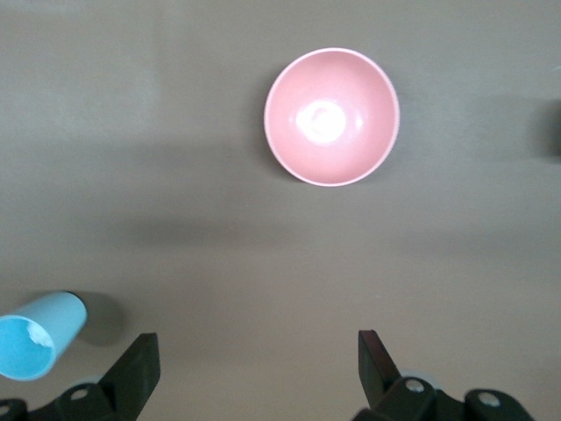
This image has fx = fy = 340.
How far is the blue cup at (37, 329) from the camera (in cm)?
38.6
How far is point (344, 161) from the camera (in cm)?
37.7
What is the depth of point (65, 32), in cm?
37.5
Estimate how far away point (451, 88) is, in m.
0.385
